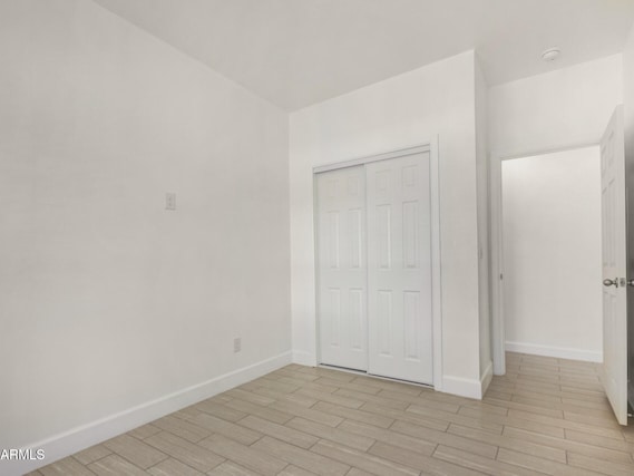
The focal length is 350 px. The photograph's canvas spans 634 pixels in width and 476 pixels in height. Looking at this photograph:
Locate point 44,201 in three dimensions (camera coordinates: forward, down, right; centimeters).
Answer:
(198, -21, -153)

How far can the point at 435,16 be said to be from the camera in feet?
7.68

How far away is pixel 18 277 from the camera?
1.87m

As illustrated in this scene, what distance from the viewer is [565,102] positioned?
3.01 m

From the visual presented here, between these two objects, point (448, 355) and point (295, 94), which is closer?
point (448, 355)

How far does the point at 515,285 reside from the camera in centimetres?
405

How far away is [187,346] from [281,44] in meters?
2.43

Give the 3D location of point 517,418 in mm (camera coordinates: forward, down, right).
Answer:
(2342, 1221, 1359)

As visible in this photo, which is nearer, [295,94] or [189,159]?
[189,159]

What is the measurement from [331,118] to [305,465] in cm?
298

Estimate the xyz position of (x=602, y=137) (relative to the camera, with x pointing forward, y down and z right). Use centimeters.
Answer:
(274, -80, 227)

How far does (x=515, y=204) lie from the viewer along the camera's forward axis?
4.09 metres

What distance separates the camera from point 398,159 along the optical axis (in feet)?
10.3

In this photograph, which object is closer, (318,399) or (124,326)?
(124,326)

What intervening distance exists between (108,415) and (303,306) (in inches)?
76.3

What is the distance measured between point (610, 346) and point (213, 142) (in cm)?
344

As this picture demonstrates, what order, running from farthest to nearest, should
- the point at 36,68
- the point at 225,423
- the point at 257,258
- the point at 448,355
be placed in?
the point at 257,258
the point at 448,355
the point at 225,423
the point at 36,68

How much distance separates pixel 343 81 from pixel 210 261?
2.03 meters

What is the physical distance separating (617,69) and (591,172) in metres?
1.23

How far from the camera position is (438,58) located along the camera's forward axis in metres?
2.86

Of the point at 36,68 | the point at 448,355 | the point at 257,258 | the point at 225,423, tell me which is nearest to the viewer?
the point at 36,68

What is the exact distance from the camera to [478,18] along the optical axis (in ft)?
7.74

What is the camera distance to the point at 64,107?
6.83ft
